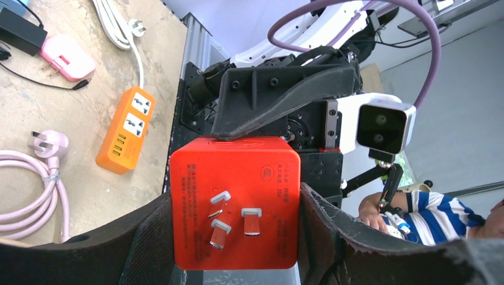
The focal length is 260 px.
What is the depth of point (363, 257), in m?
0.06
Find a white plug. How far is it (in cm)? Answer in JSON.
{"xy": [135, 25], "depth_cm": 51.4}
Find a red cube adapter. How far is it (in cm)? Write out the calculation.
Location: (235, 177)
Endpoints: (172, 204), (299, 202)
Span in pixels = sqrt((299 - 172)^2 + (204 - 202)^2) = 127 px
Physical span: about 5.8 cm
Distance from the camera = focal length * physical span / span in pixels = 260 * 5.8 / 127 = 11.9 cm
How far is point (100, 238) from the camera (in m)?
0.07
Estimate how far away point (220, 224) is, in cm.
11.6
